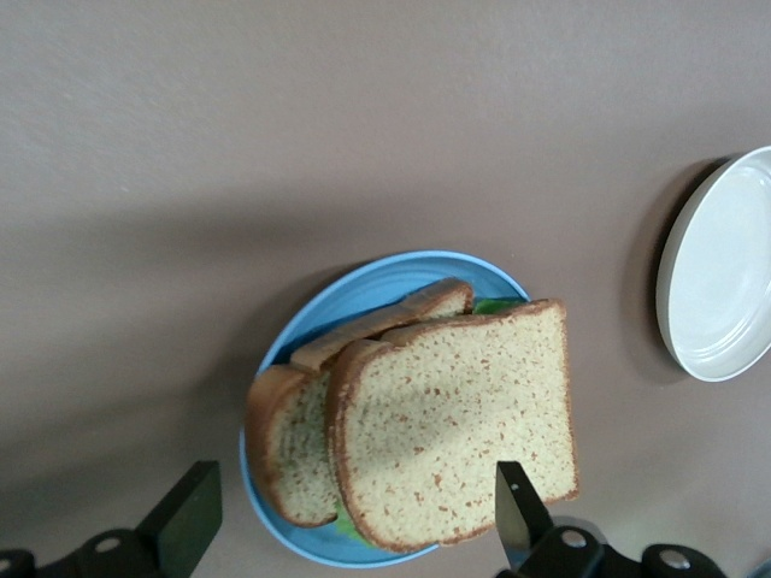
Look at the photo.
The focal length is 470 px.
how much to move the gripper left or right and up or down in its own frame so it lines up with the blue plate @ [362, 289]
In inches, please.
left by 0.2, up by 2.2
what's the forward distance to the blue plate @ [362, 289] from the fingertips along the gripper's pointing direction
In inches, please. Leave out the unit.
3.6
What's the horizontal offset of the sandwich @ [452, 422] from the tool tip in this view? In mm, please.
right by 41
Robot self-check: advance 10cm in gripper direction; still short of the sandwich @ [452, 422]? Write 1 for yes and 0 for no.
0
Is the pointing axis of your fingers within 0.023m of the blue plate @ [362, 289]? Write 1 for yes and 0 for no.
0
